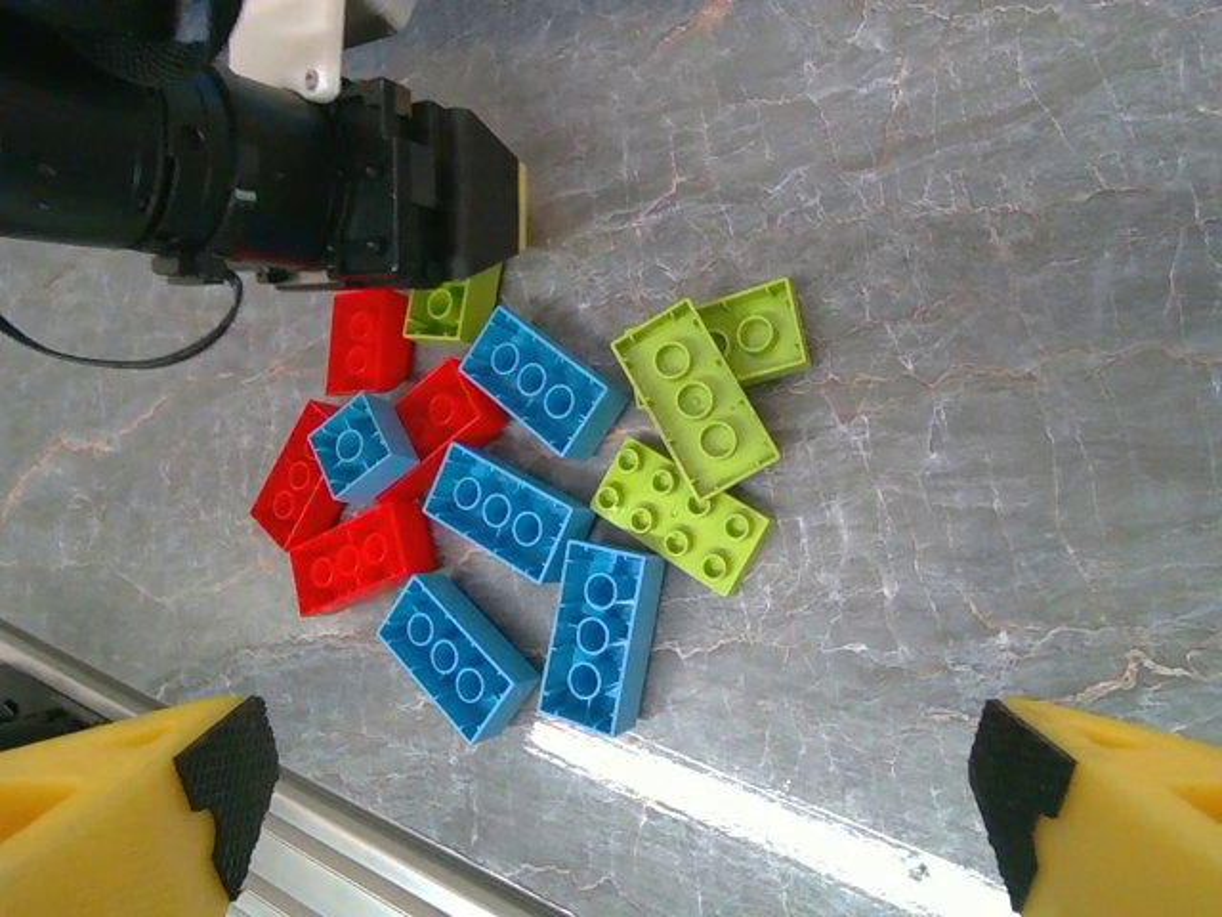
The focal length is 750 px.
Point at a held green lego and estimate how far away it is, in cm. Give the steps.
Pixel: (453, 308)
Edge pixels: (409, 304), (495, 304)
Size in the image = 495 − 409 = 86 px
True size ≈ 3.7 cm
Distance = focal length × true size / size in the image = 750 × 3.7 / 86 = 32.3 cm
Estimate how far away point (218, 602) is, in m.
0.387
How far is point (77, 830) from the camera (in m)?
0.062
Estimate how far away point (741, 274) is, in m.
0.280
